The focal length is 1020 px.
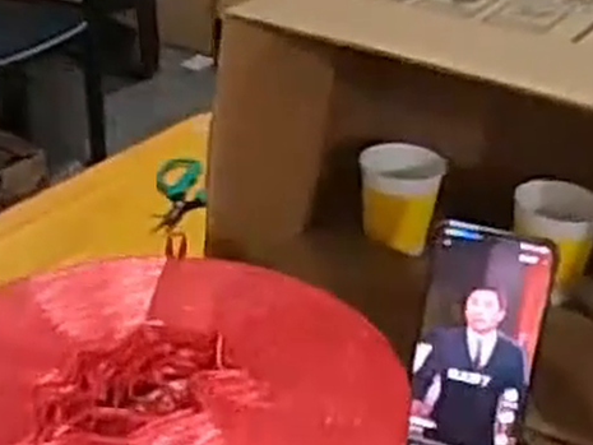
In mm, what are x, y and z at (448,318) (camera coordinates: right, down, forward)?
(97, 61, 662)

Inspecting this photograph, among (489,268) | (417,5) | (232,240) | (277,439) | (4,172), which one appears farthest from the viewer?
(4,172)

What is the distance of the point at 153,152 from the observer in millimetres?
1074

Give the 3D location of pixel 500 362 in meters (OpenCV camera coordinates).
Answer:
(0.128, 0.088, 0.654)

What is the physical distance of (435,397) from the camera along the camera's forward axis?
0.667 metres

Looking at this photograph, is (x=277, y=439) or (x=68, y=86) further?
(x=68, y=86)

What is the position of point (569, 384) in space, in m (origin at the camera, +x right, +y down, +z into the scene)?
(0.198, 0.118, 0.757)

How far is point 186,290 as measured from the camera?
63.3cm

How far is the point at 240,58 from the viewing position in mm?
741

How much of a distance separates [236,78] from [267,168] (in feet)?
0.319

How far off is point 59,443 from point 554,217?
482 mm

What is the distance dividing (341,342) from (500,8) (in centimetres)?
30.9

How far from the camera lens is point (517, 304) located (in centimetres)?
64.9

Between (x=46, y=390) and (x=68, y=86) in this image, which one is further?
(x=68, y=86)

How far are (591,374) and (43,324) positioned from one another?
1.332ft

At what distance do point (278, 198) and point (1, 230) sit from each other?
0.281 metres

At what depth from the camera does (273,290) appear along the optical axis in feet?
2.122

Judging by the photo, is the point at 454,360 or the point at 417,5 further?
the point at 417,5

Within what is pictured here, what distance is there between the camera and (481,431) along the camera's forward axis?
66.1 centimetres

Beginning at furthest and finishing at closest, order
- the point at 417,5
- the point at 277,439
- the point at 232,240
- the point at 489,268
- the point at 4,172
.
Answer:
the point at 4,172 → the point at 232,240 → the point at 417,5 → the point at 489,268 → the point at 277,439

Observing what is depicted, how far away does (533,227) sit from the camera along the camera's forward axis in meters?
0.819

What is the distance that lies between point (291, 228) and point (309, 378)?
337mm

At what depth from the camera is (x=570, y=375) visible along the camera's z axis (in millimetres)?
764
